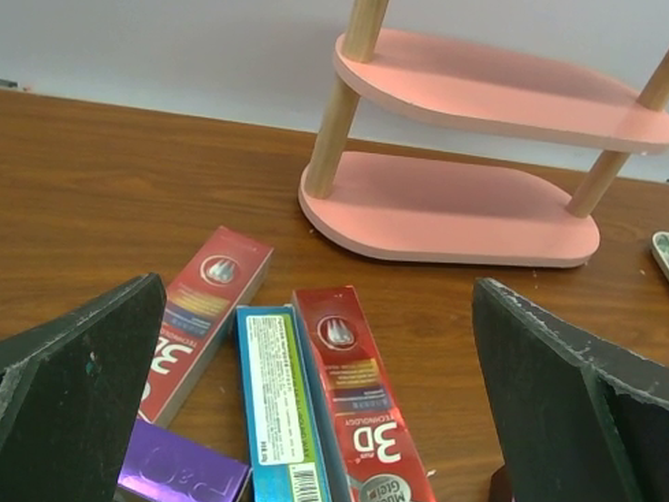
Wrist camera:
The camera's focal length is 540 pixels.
Operator: Turning the image 90 degrees counterclockwise, in which half would the purple carton @ (174, 480) land, top or bottom?
Robot: bottom
Operator: Is it true that the part of the purple carton @ (174, 480) is anywhere but the left half of the image?
Robot: no
